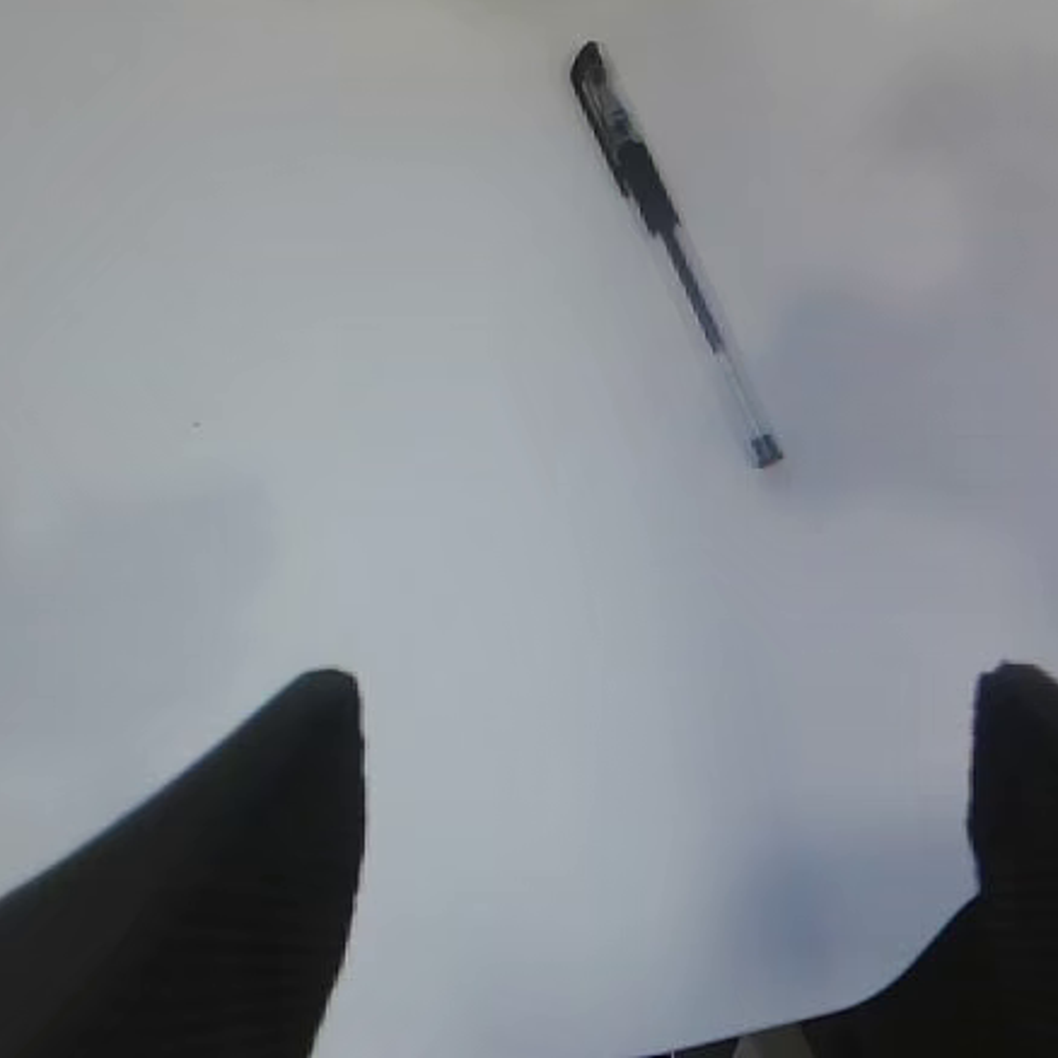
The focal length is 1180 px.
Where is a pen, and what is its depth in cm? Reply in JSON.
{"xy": [629, 158], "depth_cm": 38.3}
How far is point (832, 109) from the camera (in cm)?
39.6
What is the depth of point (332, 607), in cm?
35.4
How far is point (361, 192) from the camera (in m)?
0.382
